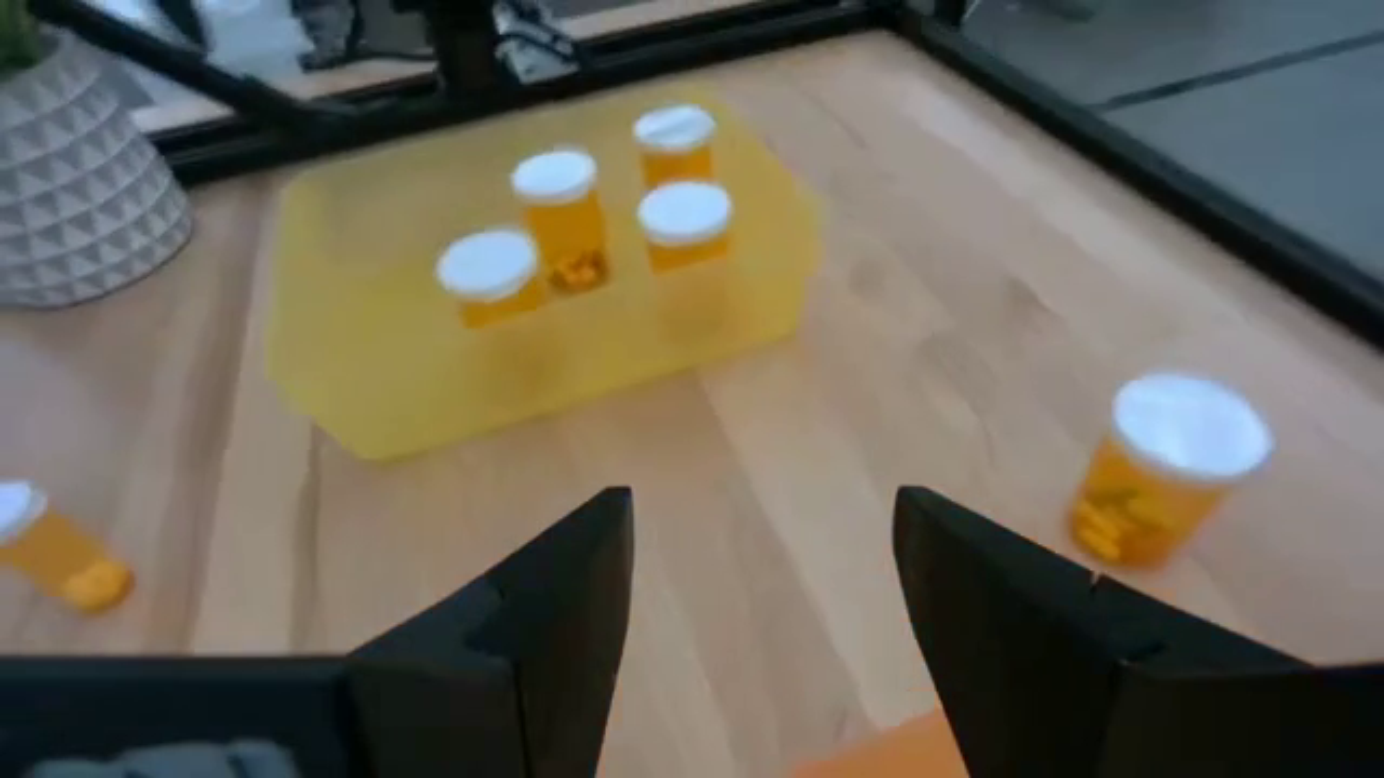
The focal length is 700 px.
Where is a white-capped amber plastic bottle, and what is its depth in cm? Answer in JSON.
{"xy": [554, 176], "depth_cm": 36.5}
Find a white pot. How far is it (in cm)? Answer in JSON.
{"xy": [94, 202], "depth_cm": 41.5}
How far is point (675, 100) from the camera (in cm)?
42.0
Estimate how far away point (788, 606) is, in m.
0.265
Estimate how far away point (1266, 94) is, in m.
2.165
